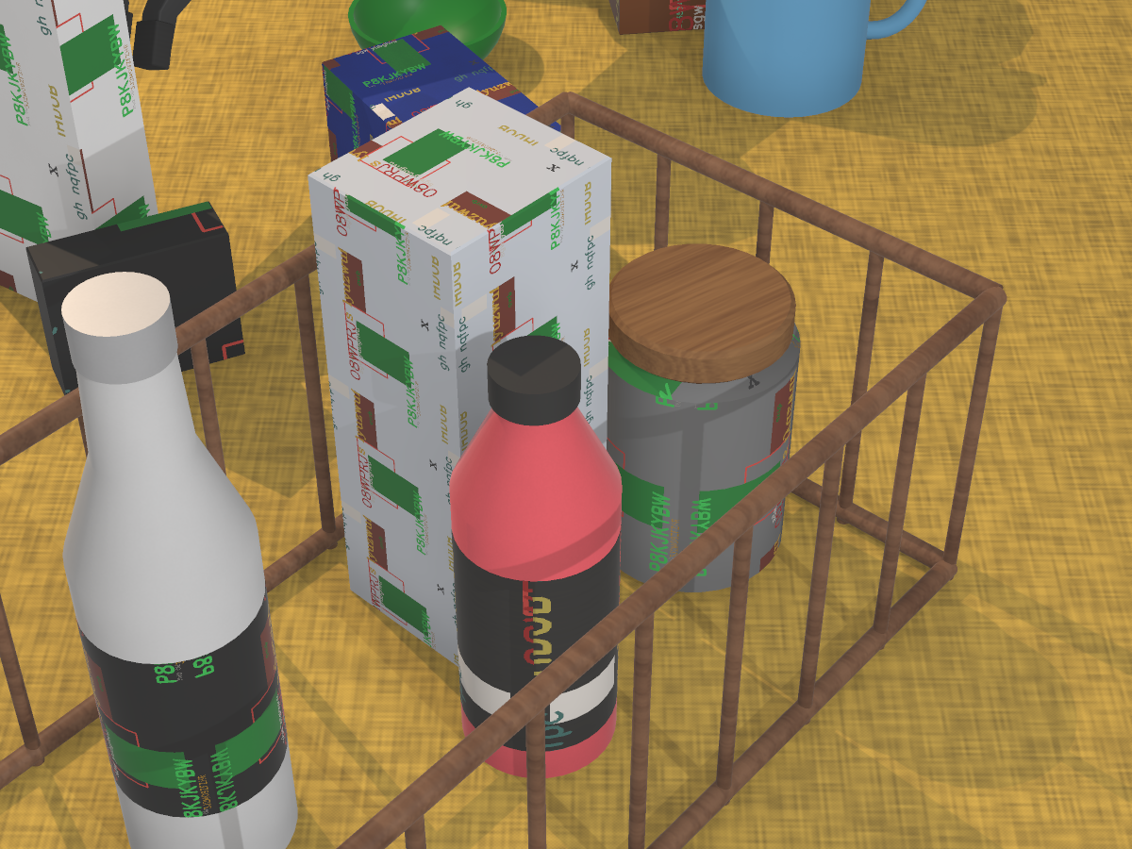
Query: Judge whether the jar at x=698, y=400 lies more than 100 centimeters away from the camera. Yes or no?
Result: no
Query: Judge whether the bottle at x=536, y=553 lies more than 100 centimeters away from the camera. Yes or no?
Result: no
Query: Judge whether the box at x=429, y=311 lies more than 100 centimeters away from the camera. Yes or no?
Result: no
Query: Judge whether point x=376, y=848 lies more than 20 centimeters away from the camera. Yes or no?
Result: yes
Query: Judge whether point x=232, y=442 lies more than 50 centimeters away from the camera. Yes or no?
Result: yes
